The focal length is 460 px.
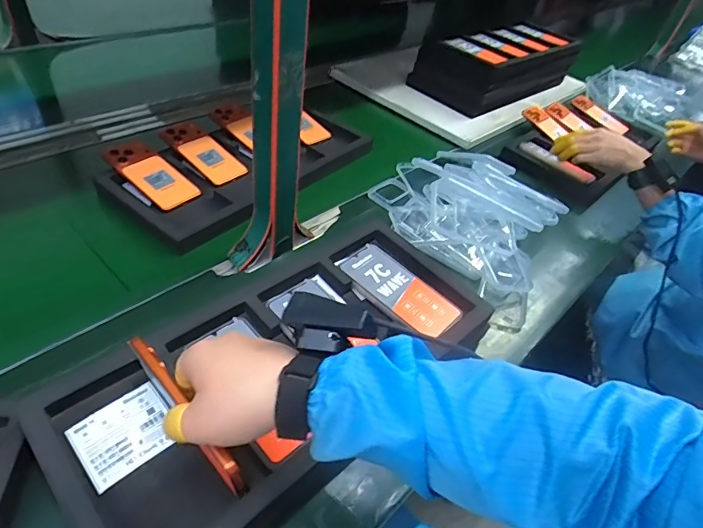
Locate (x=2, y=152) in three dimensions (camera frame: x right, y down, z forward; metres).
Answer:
(-0.620, -0.198, 0.810)

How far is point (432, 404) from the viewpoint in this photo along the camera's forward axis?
0.992 ft

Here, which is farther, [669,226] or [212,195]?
[669,226]

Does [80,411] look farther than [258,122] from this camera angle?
No

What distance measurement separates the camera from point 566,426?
281 mm

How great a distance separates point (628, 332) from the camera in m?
1.049

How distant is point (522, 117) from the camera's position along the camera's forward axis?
3.899ft

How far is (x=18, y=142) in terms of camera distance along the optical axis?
2.742 ft

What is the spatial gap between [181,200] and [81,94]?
2.702ft

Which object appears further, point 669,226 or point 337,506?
point 669,226

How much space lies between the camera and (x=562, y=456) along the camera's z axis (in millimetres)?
275

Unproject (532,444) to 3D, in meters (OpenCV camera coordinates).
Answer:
(0.113, 0.112, 0.285)

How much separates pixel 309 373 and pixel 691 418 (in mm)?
242

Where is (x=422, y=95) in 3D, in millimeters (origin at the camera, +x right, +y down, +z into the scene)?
(197, -466, 1260)

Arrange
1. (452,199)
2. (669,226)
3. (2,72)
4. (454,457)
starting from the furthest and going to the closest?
(2,72) > (669,226) > (452,199) > (454,457)

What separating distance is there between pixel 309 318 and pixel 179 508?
0.729 ft

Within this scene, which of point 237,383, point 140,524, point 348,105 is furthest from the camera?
point 348,105

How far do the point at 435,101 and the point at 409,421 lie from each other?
110.0 centimetres

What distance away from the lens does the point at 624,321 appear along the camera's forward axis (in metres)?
1.056

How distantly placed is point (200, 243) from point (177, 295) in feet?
0.296

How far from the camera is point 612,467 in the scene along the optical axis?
0.270m

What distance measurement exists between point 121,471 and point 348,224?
467 millimetres

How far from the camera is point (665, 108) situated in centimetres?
151.3
